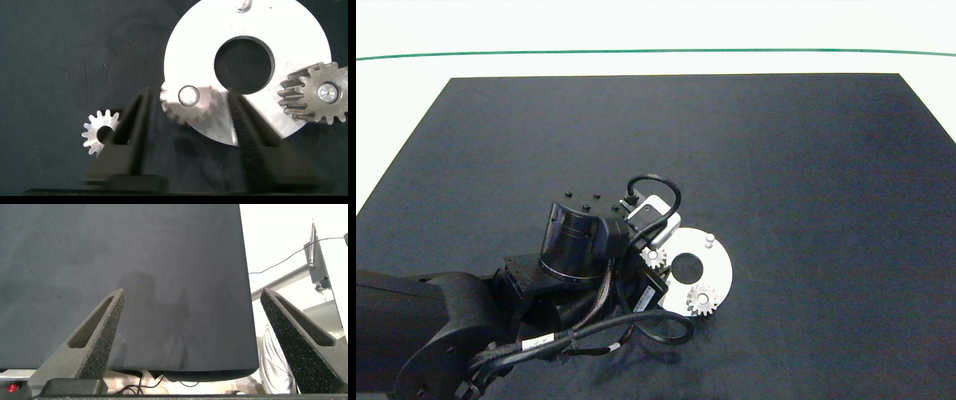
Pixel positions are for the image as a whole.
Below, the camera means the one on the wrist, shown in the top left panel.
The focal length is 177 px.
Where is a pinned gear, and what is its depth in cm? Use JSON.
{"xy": [187, 103], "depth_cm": 12.2}
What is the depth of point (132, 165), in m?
0.071
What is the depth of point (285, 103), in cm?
14.4
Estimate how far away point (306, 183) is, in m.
0.065
